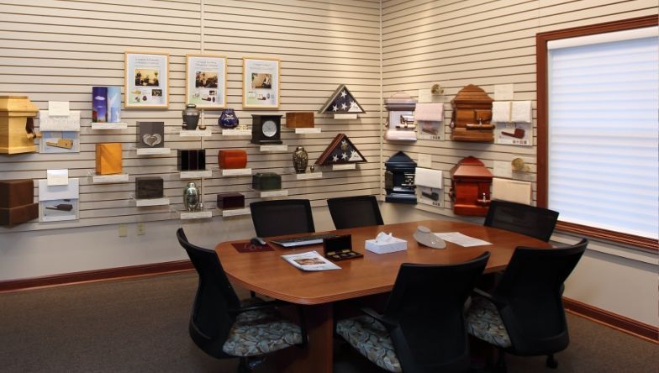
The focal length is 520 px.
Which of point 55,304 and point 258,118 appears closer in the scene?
point 55,304

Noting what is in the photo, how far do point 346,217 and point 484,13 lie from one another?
8.36 ft

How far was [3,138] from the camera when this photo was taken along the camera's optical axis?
4523 millimetres

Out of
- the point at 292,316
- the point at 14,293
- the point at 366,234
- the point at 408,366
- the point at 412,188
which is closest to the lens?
the point at 408,366

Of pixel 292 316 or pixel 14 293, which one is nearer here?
pixel 292 316

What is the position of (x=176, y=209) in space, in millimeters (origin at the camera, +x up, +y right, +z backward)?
(-247, -1640, -5551)

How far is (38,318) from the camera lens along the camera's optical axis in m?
4.21

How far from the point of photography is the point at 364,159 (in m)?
6.37

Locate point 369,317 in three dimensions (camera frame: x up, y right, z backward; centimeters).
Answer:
(-76, 23, -302)

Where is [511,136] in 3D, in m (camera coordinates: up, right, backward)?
(0.47, 1.72, -4.92)

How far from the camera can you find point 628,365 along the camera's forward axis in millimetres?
3504

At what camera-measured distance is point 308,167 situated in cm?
629

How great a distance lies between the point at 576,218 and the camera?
4477 millimetres

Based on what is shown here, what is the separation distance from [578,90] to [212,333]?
3.57 meters

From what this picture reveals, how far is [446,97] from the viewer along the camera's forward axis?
18.7 feet

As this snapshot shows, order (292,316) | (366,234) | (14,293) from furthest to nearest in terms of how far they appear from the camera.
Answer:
1. (14,293)
2. (366,234)
3. (292,316)

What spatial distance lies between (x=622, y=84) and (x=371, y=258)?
251 cm

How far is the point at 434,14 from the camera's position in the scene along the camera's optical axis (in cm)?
582

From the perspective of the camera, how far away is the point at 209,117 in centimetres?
566

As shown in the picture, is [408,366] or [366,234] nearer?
[408,366]

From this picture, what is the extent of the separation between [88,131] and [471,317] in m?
4.01

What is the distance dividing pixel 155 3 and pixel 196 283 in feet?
9.47

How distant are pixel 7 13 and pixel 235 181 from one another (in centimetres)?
267
